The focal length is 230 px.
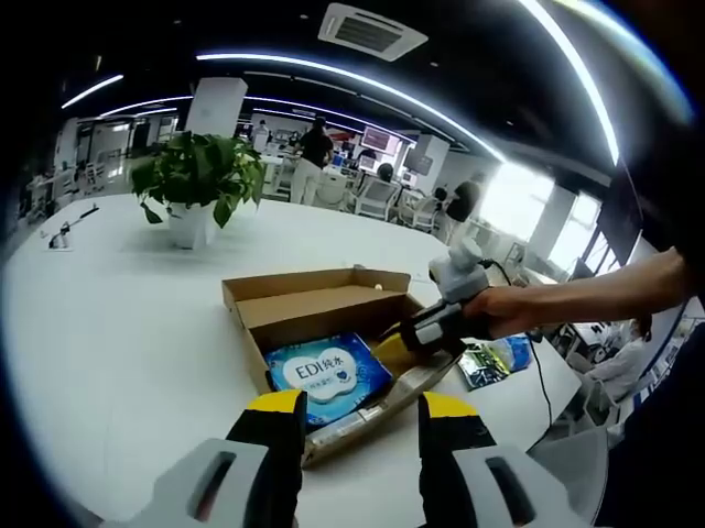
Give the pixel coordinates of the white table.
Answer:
(121, 319)

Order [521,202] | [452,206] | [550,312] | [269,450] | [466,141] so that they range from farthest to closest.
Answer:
[466,141], [521,202], [452,206], [550,312], [269,450]

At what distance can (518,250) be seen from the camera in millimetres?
3801

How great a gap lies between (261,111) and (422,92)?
14.111 ft

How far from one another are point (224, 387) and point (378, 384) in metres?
0.217

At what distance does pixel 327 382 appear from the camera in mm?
281

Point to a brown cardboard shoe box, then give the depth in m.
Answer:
[320, 310], 0.313 m

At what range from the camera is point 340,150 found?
225.60 inches

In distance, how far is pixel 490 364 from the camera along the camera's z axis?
456 mm

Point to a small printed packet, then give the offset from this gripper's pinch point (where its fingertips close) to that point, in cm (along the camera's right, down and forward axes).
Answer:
(494, 361), offset (31.4, 12.8, 34.7)

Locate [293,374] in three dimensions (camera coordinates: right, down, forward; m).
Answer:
(-0.088, 0.110, 0.268)

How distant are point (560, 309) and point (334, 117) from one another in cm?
682.5

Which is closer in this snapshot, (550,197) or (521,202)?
(550,197)

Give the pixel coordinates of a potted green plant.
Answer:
(196,182)

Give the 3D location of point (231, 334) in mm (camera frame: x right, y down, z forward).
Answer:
(-209, 77, 322)

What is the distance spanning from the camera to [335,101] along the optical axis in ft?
14.378

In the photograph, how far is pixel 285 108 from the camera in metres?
4.623

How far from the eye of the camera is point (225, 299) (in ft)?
1.117

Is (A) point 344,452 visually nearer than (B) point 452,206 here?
Yes

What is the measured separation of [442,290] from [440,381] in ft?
0.627

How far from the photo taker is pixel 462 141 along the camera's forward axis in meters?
4.364
